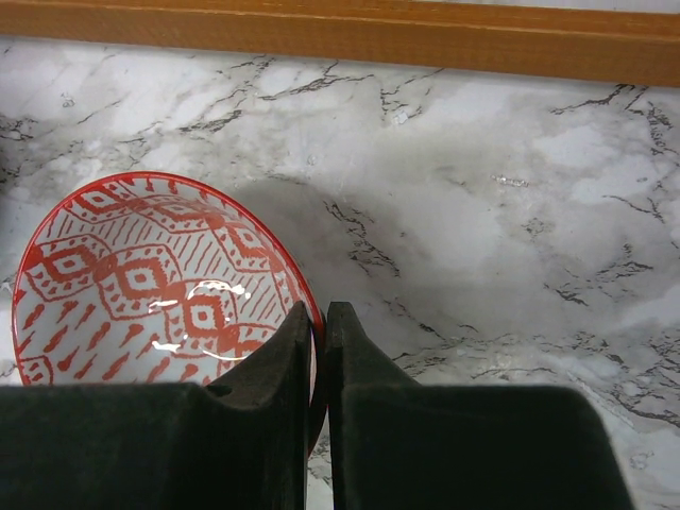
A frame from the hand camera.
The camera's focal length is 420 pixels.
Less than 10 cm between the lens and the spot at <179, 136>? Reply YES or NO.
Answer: NO.
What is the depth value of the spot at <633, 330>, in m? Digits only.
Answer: 0.153
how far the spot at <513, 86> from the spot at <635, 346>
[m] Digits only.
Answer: 0.106
